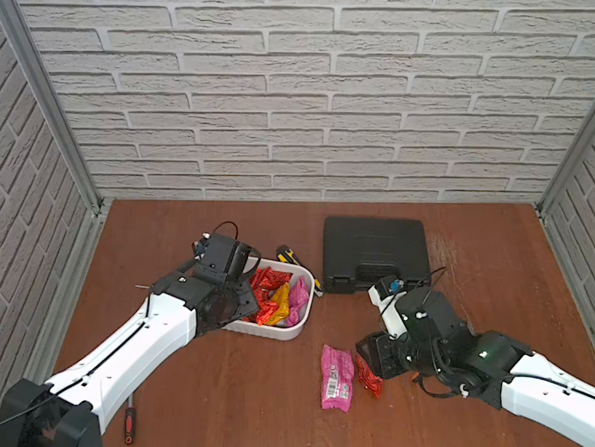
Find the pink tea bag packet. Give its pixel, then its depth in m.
(337, 364), 0.912 m
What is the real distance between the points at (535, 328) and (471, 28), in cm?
62.5
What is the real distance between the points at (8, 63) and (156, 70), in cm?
27.3
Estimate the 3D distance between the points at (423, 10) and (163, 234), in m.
0.76
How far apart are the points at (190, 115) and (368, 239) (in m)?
0.50
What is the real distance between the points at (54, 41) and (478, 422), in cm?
109.8
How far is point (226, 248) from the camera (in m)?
0.67
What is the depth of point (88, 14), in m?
0.90
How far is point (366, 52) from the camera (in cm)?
96.1
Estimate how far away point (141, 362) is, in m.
0.51
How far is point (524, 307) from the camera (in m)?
1.05
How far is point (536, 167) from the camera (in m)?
1.18
